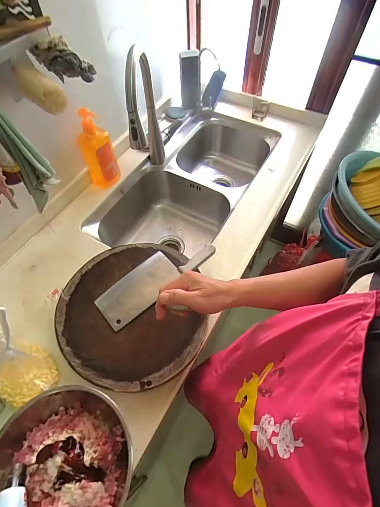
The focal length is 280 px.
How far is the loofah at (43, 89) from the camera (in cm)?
53.0
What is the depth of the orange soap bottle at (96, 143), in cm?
87.0
